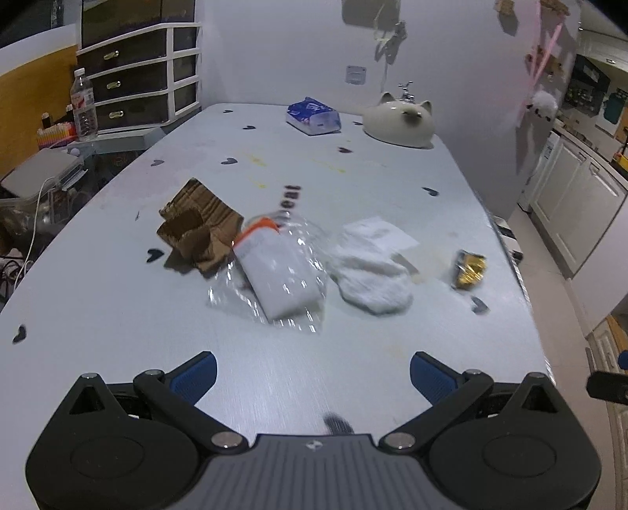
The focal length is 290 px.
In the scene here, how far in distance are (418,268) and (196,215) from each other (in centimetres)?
26.6

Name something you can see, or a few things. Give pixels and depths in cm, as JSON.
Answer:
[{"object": "pale table", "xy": [118, 314], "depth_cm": 25.4}, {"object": "gold foil wrapper", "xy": [469, 269], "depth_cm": 32.4}]

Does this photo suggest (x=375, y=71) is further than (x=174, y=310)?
Yes

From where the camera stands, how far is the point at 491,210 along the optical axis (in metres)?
0.900

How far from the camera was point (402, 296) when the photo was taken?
28.9cm

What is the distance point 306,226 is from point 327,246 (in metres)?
0.045

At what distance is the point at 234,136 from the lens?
56.3 cm

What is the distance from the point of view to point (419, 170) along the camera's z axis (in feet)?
1.759

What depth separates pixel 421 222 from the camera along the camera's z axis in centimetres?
40.8

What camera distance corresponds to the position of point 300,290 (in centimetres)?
27.1

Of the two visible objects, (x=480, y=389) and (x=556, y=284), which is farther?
(x=556, y=284)

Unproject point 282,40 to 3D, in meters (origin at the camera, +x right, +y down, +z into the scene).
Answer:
(-0.085, -0.690, 0.601)

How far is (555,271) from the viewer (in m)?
1.601

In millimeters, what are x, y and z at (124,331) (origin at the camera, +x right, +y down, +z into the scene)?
(-186, 44, 243)

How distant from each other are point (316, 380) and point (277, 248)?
13.0cm

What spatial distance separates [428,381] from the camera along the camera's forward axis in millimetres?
117

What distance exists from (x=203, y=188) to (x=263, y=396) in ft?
0.805

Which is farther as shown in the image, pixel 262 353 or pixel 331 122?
pixel 331 122
